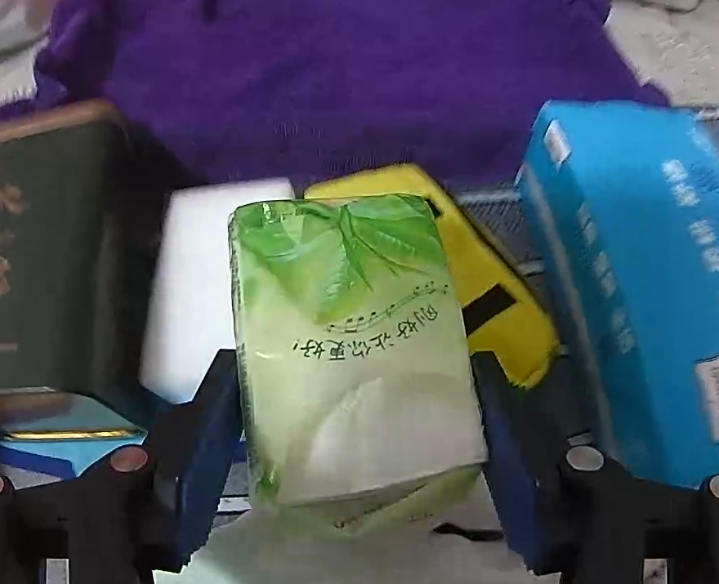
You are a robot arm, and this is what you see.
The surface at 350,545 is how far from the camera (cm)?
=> Roughly 10.7 cm.
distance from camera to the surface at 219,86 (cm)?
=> Roughly 25.5 cm.
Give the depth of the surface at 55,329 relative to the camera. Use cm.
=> Roughly 12.9 cm.
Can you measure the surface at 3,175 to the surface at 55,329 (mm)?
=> Roughly 76 mm.
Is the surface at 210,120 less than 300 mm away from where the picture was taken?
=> Yes.
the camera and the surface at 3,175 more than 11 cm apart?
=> Yes.
